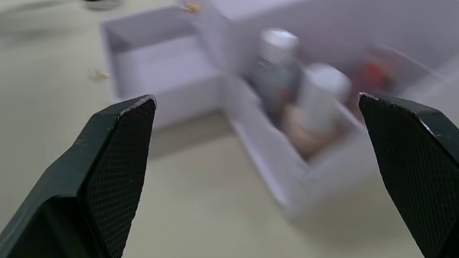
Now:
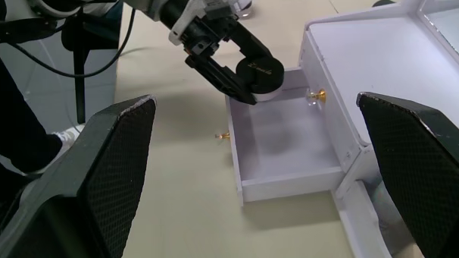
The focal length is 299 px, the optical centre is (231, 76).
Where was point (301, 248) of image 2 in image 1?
[200, 167]
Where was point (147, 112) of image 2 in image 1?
on the gripper
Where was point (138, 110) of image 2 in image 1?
on the gripper
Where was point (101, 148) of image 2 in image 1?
on the gripper
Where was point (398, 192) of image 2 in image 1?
on the gripper
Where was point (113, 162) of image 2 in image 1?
on the gripper
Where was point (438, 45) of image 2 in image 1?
out of view
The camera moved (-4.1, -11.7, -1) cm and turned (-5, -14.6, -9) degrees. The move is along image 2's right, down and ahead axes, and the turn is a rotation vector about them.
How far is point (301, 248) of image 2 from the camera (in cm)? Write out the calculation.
In image 1: (200, 167)
Lens distortion: small
Corrected for the turn = (200, 167) rotated by (5, 14.6, 9) degrees = (265, 139)
Parallax in y = 139 − 248 = -109 px
Pixels from centre = 139 − 76 = 63 px
Depth = (focal length × move down − pixels from centre × move ahead) / parallax = (299 × (-11.7) − 63 × (-1)) / (-109) = (-3498.3 − (-63)) / (-109) = -3435.3 / (-109) = 31.5 cm
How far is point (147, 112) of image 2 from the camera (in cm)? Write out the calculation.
In image 1: it moves with the camera, so can't triangulate
Estimated depth ≈ 9.4 cm
